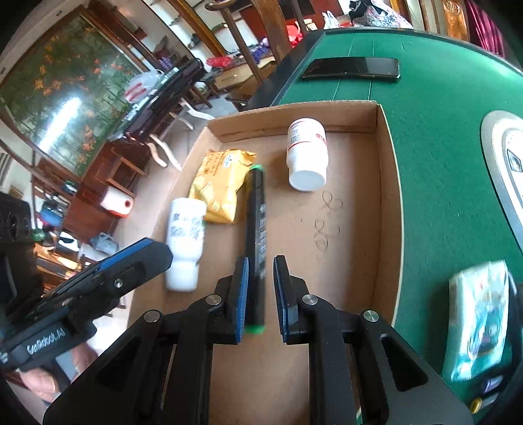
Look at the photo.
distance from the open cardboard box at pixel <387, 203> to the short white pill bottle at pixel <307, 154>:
6.4 centimeters
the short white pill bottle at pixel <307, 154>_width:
3.0 centimeters
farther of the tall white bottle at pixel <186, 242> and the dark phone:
the dark phone
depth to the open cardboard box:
11.3 centimeters
